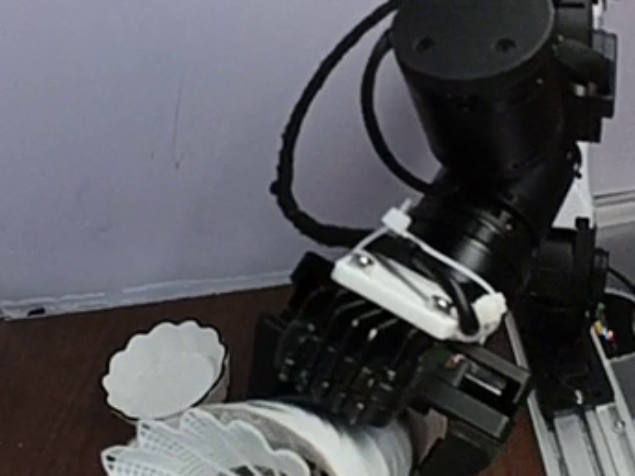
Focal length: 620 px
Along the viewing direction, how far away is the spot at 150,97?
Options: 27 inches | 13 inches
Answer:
27 inches
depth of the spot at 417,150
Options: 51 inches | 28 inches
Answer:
28 inches
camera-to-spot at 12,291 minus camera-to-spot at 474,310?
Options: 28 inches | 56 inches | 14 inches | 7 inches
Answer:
28 inches
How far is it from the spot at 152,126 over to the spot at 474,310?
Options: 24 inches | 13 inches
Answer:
24 inches
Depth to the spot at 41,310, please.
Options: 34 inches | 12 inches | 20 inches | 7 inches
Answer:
34 inches
